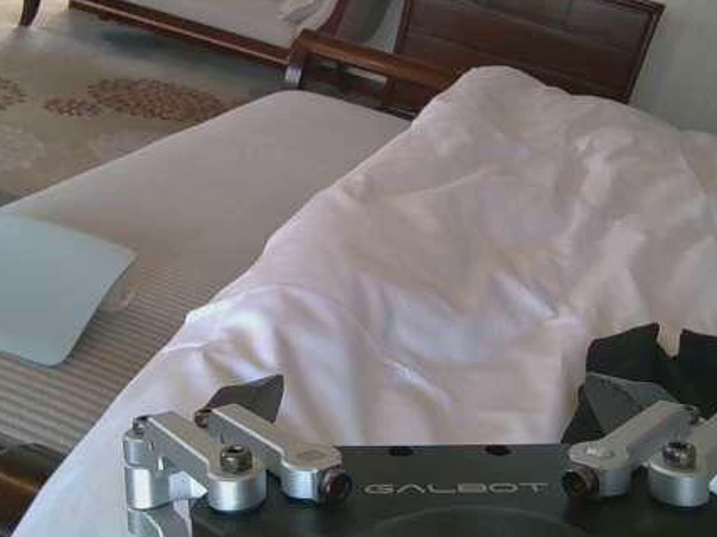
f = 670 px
Need the farther of the spot at column 455, row 21 and the spot at column 660, row 372 from the camera.
spot at column 455, row 21
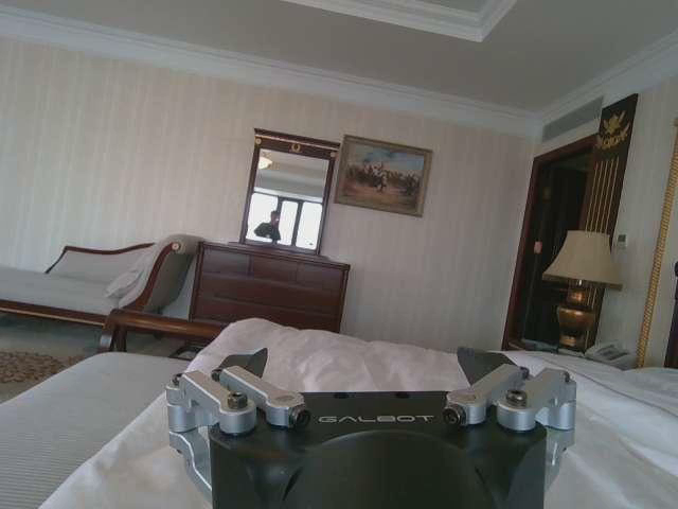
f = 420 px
Need the farther of the spot at column 632, row 117 and the spot at column 648, row 344 from the camera.
spot at column 632, row 117
